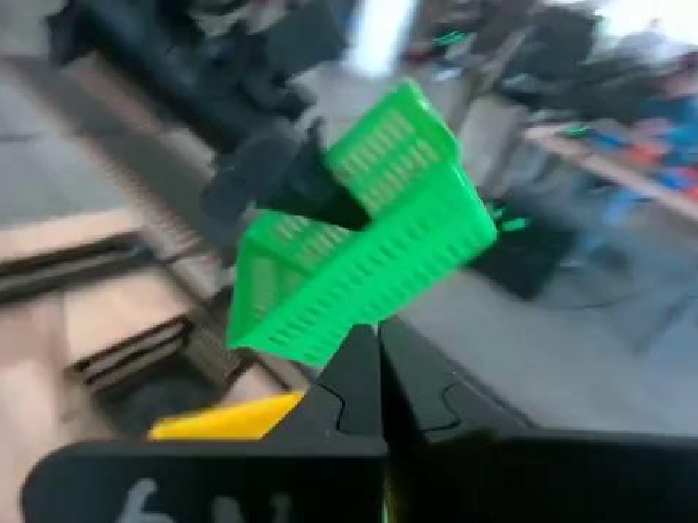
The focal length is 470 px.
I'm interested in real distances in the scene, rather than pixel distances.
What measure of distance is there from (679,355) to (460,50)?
2438 millimetres

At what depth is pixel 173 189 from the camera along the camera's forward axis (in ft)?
8.87

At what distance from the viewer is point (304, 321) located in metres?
0.24

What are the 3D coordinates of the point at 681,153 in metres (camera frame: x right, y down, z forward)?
(1.970, -0.643, 2.867)

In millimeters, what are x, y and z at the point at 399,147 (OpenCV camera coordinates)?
(31, -71, 296)

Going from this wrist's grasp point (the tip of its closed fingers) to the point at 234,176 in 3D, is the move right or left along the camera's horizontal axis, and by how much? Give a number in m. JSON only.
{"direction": "left", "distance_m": 0.059}

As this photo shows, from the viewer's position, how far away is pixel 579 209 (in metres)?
2.84

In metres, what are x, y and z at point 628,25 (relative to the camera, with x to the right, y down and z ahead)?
(1.826, -1.545, 3.140)

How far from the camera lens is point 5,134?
8.566 ft

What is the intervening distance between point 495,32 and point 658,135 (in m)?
1.21

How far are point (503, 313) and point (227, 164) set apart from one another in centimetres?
265.0

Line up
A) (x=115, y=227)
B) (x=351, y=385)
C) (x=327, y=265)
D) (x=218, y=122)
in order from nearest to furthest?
(x=351, y=385) < (x=327, y=265) < (x=218, y=122) < (x=115, y=227)

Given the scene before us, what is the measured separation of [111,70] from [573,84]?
3347 mm

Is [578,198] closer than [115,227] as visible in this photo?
No

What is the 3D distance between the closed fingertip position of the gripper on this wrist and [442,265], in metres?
0.13

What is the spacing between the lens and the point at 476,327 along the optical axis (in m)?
2.47

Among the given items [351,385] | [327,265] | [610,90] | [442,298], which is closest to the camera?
[351,385]

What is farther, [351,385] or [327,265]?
[327,265]

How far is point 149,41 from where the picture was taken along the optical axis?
24.7 centimetres

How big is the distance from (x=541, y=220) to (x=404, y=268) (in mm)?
2717

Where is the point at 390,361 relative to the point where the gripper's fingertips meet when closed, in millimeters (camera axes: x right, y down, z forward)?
(3, -1, -25)

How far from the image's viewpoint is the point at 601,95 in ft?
9.93

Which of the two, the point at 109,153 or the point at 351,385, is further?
the point at 109,153

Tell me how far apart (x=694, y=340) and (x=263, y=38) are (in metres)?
3.68

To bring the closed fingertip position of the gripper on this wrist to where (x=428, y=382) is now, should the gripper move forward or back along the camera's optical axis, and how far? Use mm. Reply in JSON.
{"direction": "back", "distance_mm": 35}

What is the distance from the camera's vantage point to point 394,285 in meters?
0.24

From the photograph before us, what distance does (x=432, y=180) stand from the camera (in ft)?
0.68
